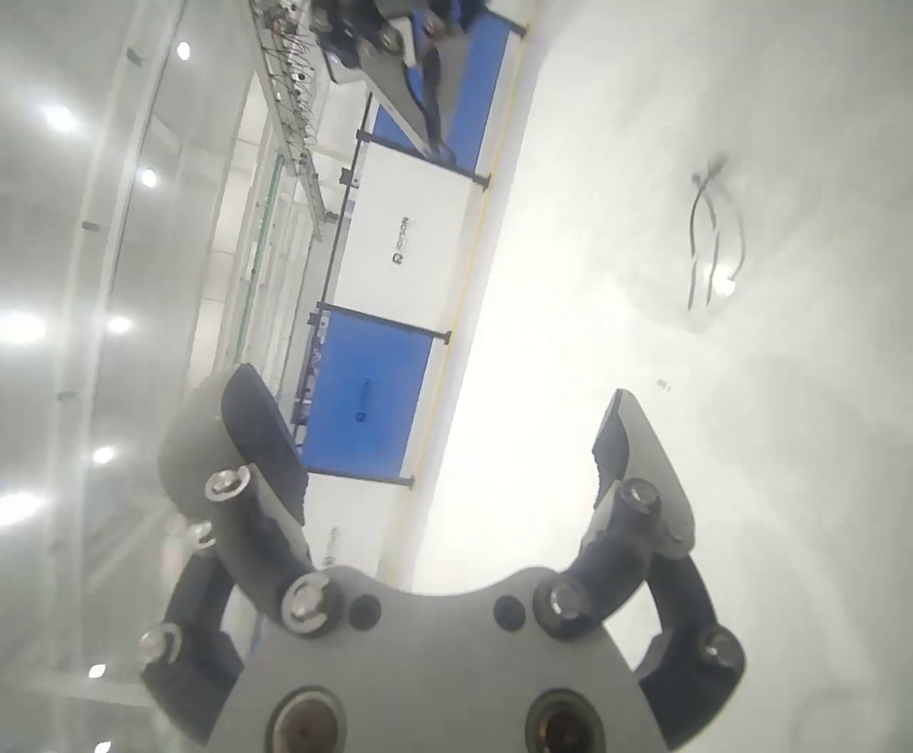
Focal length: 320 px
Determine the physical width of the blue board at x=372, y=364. 87 centimeters
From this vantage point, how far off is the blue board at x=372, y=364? 273 centimeters
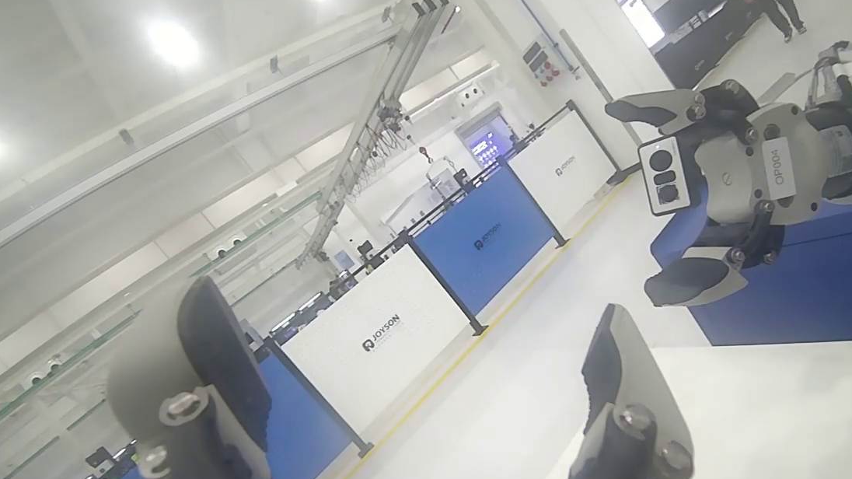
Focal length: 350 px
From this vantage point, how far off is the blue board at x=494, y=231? 302 centimeters
